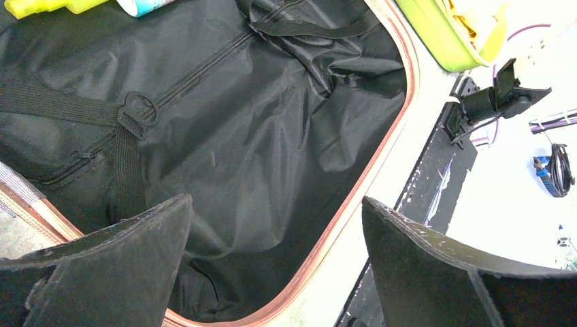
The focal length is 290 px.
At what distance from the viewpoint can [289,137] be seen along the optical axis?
364 millimetres

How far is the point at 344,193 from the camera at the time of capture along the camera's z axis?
0.966 feet

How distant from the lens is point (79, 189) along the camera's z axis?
0.25 m

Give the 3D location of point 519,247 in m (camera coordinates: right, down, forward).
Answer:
(0.518, 0.183, 0.648)

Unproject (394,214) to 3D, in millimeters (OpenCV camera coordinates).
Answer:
(41, 19, 112)

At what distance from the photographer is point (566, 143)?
91.2cm

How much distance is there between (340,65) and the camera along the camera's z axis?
424 millimetres

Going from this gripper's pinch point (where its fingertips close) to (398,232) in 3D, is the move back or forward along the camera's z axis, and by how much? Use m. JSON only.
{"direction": "back", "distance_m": 0.050}

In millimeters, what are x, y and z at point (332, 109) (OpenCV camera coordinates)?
(57, -72, 378)

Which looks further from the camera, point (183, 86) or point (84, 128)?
point (183, 86)

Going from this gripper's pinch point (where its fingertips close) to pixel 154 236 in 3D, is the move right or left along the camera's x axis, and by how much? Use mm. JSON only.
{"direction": "left", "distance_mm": 43}

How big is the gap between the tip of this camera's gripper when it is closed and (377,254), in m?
0.06

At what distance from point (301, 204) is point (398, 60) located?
0.24 metres

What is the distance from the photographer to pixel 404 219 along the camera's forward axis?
4.21 inches

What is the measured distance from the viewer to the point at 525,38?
2.392ft

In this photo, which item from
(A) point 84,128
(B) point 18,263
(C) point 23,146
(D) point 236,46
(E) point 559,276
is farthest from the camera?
(D) point 236,46

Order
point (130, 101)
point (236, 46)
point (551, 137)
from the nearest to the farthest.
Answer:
1. point (130, 101)
2. point (236, 46)
3. point (551, 137)

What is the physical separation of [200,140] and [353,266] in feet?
0.86

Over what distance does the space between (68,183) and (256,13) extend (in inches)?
11.14

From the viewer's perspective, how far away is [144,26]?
30.6 cm

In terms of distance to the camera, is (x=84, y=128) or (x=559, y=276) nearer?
(x=559, y=276)

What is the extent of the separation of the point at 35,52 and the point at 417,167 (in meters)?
0.54

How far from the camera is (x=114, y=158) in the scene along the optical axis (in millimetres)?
265

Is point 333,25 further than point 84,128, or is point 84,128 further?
point 333,25

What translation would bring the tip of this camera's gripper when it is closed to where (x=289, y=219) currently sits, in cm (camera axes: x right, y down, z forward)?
(0.8, 4.2, 17.2)

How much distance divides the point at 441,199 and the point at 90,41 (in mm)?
562

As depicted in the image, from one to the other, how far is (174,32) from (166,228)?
0.28 metres
